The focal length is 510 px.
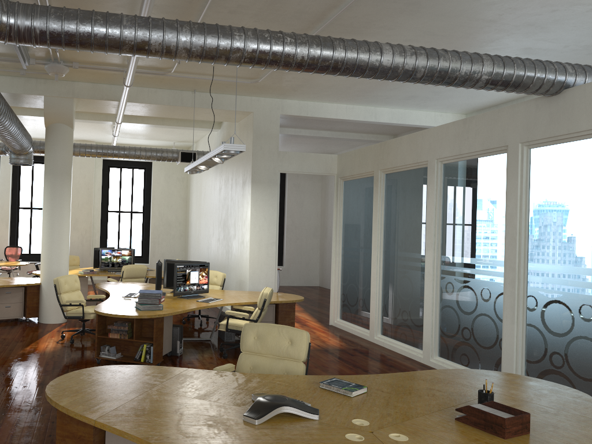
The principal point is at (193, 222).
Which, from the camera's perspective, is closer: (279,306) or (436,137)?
(436,137)

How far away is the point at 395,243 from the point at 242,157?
361cm

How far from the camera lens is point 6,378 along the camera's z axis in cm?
605

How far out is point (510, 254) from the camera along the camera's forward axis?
594cm

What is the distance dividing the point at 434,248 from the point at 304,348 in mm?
3908

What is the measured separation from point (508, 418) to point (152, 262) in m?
14.0

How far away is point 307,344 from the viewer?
438 centimetres

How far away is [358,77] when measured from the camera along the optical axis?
5.02 metres

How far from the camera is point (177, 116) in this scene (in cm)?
1055

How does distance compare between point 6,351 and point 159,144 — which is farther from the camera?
point 159,144

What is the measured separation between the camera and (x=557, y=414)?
3255mm

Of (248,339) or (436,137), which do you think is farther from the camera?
(436,137)

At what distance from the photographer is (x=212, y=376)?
12.6 feet

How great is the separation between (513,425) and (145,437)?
2036 mm

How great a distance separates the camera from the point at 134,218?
24357mm

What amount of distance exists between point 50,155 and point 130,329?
424cm

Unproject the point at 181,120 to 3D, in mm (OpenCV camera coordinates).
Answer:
(-284, -2449, 12374)

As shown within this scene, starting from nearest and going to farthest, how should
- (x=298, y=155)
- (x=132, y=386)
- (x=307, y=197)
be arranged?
(x=132, y=386) < (x=298, y=155) < (x=307, y=197)

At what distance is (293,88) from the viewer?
927 cm

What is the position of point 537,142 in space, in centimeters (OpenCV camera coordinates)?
(380, -88, 565)

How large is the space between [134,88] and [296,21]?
13.0ft

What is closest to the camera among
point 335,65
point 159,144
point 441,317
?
point 335,65

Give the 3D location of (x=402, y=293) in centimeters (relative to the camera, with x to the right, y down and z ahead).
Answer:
(330, 114, 810)
